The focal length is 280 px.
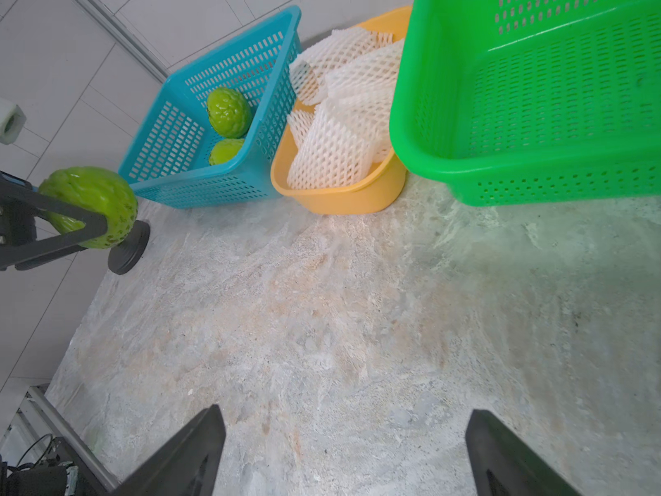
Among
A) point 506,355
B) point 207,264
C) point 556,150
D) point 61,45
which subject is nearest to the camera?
point 556,150

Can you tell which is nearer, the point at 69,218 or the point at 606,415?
the point at 606,415

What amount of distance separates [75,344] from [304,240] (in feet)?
1.832

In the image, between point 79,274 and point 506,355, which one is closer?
point 506,355

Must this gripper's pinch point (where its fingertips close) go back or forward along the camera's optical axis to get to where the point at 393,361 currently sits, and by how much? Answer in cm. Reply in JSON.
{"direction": "forward", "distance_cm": 16.0}

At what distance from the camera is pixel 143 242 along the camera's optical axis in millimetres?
593

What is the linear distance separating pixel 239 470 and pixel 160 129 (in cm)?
56.5

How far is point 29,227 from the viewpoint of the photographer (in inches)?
9.73

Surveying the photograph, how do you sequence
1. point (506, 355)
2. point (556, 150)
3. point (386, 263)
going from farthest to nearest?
point (386, 263)
point (506, 355)
point (556, 150)

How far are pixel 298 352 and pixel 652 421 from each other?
282 mm

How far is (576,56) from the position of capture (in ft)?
0.901

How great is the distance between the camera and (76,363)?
54.9cm

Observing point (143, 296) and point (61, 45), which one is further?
point (61, 45)

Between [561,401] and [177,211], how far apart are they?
64.3 centimetres

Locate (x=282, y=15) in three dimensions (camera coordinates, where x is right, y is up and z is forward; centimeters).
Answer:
(-6.6, 30.5, 41.4)

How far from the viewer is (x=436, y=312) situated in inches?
9.86

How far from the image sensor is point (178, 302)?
459 mm

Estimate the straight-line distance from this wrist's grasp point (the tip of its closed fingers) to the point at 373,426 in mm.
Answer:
177

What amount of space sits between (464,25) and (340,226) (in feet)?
0.809

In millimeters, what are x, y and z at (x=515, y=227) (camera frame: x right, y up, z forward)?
(168, 16, 245)

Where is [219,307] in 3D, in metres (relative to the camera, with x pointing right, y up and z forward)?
(-0.158, -0.081, 0.404)

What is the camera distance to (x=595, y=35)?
275 mm

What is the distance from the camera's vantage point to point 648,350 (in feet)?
0.565

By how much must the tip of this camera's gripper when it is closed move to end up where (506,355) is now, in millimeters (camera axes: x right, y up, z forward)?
(135, -24, 118)

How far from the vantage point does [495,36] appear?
0.316 metres

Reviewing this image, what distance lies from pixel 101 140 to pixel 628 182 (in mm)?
904

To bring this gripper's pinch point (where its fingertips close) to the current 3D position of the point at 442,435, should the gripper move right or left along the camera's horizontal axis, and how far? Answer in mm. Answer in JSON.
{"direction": "right", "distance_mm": 85}
